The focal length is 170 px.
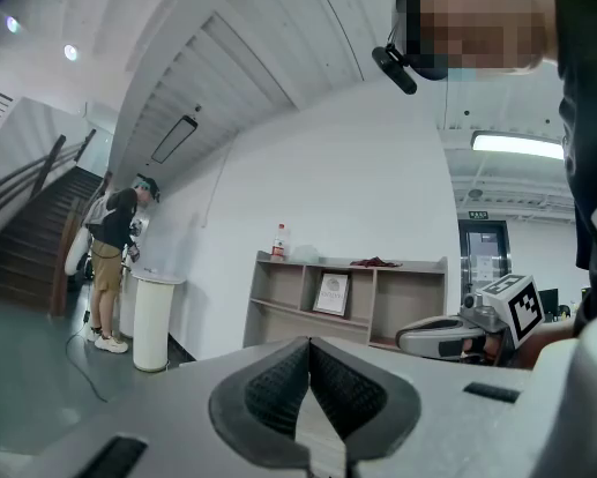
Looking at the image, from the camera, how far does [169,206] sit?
8.547 ft

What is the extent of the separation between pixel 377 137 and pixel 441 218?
620mm

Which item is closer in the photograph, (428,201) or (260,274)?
(428,201)

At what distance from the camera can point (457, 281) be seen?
20.89 inches

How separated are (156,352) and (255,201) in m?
1.418

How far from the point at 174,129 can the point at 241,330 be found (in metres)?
2.110

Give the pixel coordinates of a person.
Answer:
(116,264)

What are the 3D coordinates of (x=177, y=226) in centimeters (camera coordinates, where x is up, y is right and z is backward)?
(18.4, -161.7, -208.1)

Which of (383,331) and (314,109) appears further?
(314,109)

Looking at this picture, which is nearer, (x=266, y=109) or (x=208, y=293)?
(x=208, y=293)

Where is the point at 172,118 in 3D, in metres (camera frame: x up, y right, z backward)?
(1.586, -1.618, -1.752)

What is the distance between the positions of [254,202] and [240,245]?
0.342m

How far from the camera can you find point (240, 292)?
3.570 feet

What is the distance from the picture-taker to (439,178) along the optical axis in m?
0.684

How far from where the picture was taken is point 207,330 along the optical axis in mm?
1164

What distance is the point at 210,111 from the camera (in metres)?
1.719

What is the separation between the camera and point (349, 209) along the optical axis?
882mm

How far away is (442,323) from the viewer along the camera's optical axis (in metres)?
0.188
